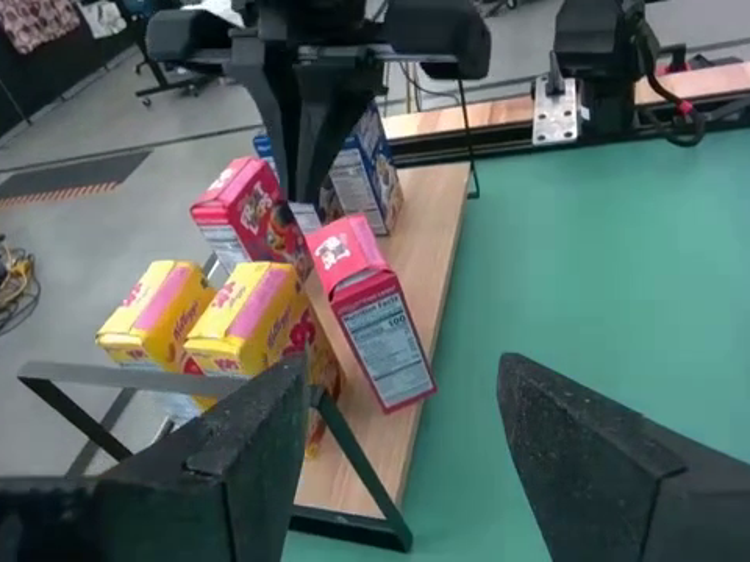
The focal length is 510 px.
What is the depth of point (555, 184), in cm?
55.6
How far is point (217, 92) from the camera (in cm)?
391.2
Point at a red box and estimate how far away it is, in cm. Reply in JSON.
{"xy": [360, 281], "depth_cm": 28.3}
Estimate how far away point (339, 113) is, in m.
0.275
